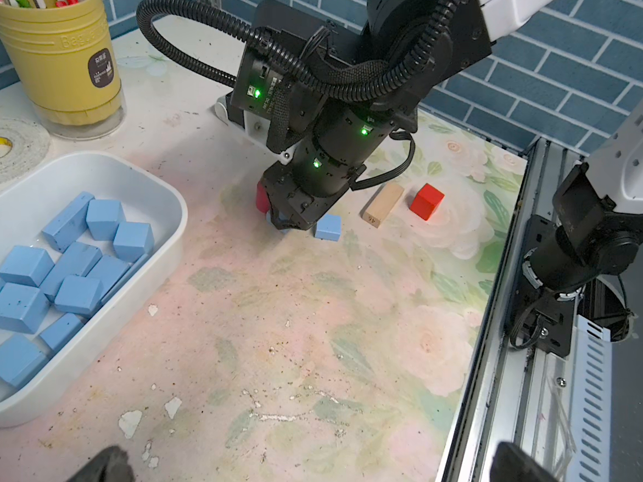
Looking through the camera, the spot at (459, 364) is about 39.8 cm away.
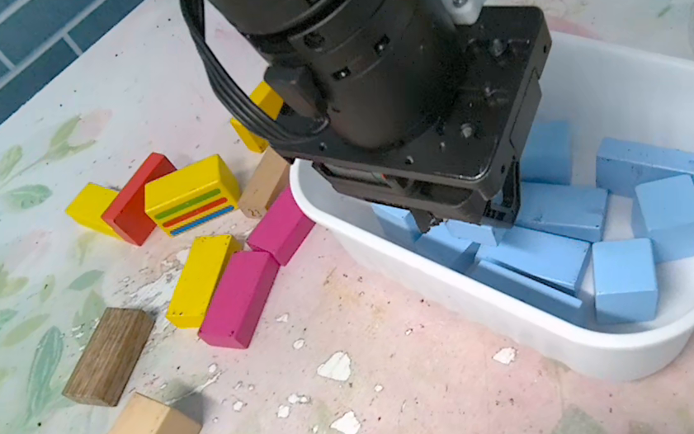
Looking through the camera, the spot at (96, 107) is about 60.8 cm away.
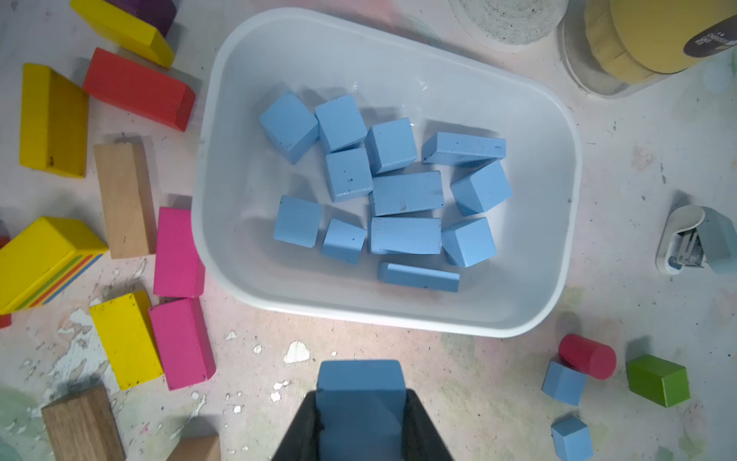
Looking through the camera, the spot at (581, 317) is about 26.5 cm away.
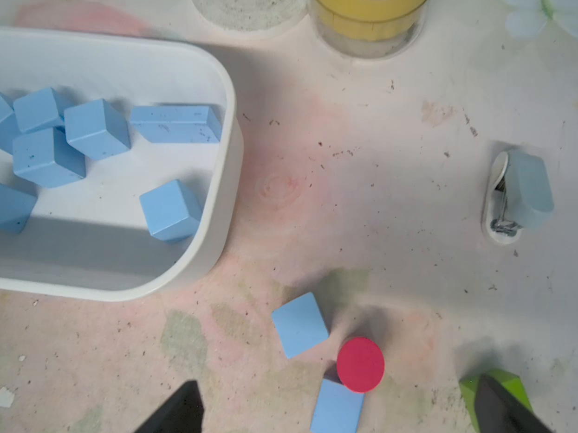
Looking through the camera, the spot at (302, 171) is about 26.4 cm away.
